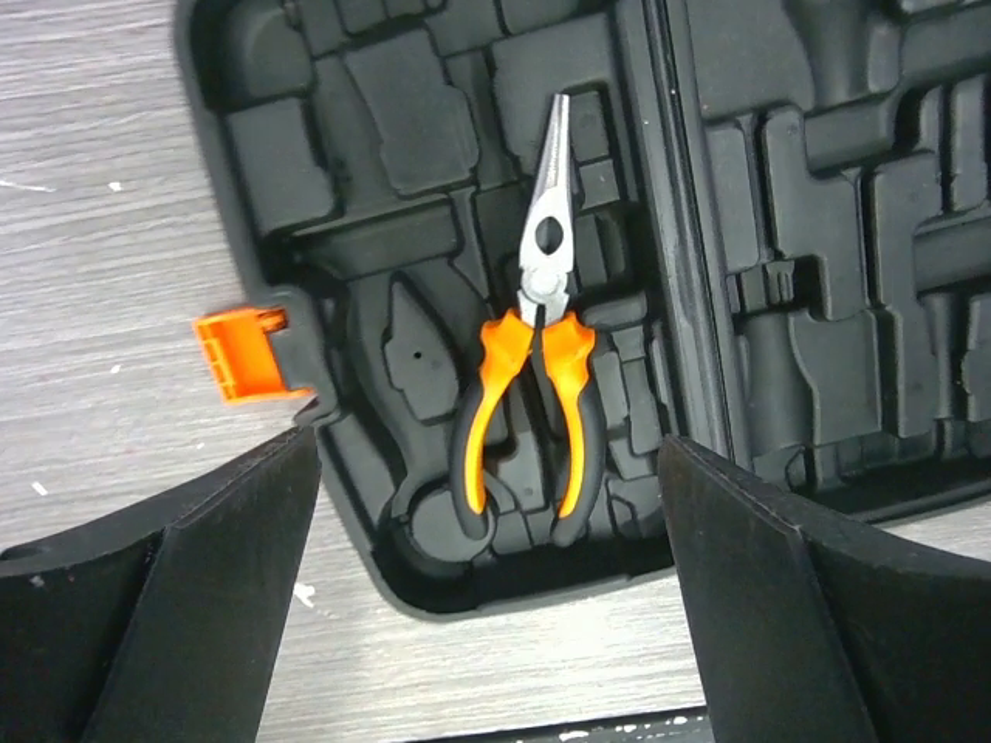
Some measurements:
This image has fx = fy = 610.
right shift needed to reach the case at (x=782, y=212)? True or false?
true
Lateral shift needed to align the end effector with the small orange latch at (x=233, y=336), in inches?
left 4.0 in
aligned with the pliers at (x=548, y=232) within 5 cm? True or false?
true
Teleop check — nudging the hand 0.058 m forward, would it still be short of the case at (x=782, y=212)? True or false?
true
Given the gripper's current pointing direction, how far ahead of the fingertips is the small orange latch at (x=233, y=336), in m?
approximately 0.080 m
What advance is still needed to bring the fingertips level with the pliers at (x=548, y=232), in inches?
approximately 3.5 in
